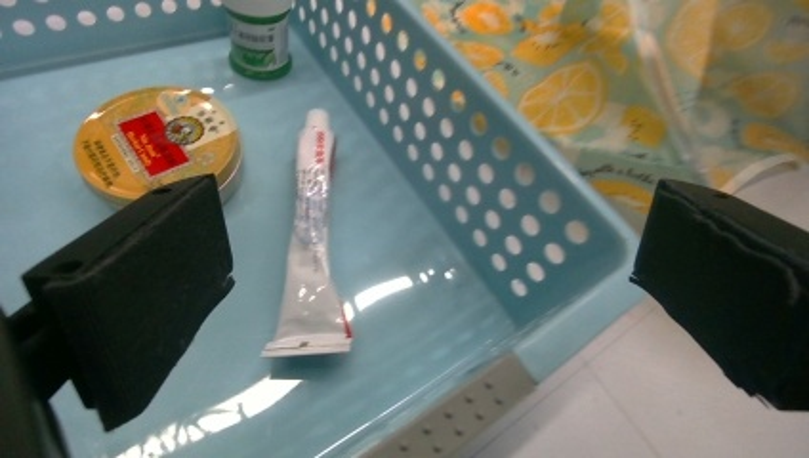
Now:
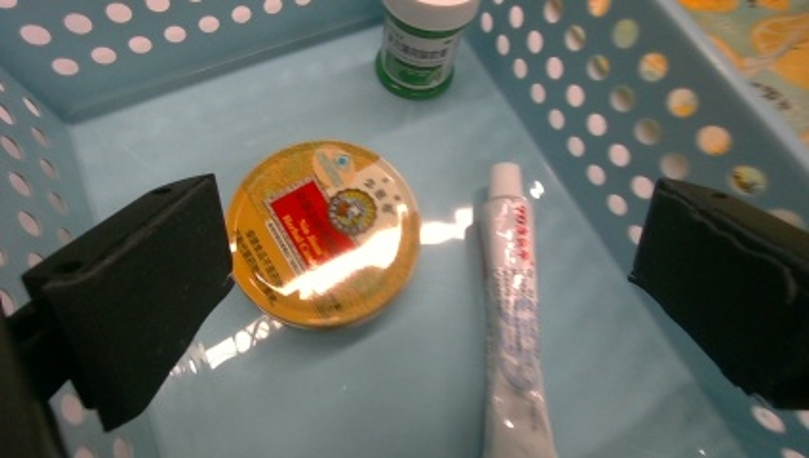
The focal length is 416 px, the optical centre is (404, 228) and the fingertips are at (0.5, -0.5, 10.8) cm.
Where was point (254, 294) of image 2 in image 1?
[93, 180]
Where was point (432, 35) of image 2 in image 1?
[259, 21]
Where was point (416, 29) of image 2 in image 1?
[245, 16]
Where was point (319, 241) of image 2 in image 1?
[155, 148]
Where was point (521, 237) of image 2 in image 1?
[319, 150]
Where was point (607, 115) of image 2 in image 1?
[377, 67]
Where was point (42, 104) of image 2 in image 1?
out of view
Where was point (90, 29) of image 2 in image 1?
out of view
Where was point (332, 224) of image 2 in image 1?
[167, 138]
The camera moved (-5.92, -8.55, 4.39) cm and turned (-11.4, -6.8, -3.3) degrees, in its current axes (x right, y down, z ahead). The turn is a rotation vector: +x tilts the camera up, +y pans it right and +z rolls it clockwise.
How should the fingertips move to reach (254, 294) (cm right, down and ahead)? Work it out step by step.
Same point in image 1: (93, 180)
Lens distortion: small
Corrected for the turn = (93, 180) rotated by (11.4, 6.8, 3.3) degrees = (157, 84)
Shift in y = 84 - 294 = -210 px
Pixels from centre = 84 - 228 = -144 px
Depth = (focal length * move down - pixels from centre * move ahead) / shift = (416 * (-8.55) - (-144) * 4.39) / (-210) = (-3556.8 - (-632.16)) / (-210) = -2924.64 / (-210) = 13.9 cm
Right of the camera = (x - centre x) * depth / focal length = (254 - 404) * 13.9 / 416 = -5.0 cm
Down from the camera = (y - centre y) * depth / focal length = (294 - 228) * 13.9 / 416 = 2.2 cm
From the fingertips = (right, down, depth) - fingertips = (-5.0, 2.2, 13.9) - (0.5, -0.5, 10.8) = (-5.5, 2.7, 3.1) cm
Would closing now pinch that exact spot? no
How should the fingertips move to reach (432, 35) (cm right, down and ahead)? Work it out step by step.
Same point in image 1: (259, 21)
Lens distortion: small
Corrected for the turn = (259, 21) rotated by (11.4, 6.8, 3.3) degrees = (313, -93)
Shift in y = -93 - 35 = -128 px
Pixels from centre = -93 - 228 = -321 px
Depth = (focal length * move down - pixels from centre * move ahead) / shift = (416 * (-8.55) - (-321) * 4.39) / (-128) = (-3556.8 - (-1409.19)) / (-128) = -2147.61 / (-128) = 16.8 cm
Right of the camera = (x - centre x) * depth / focal length = (432 - 404) * 16.8 / 416 = 1.1 cm
Down from the camera = (y - centre y) * depth / focal length = (35 - 228) * 16.8 / 416 = -7.8 cm
From the fingertips = (right, down, depth) - fingertips = (1.1, -7.8, 16.8) - (0.5, -0.5, 10.8) = (0.6, -7.3, 6.0) cm
Would closing now pinch that exact spot? no
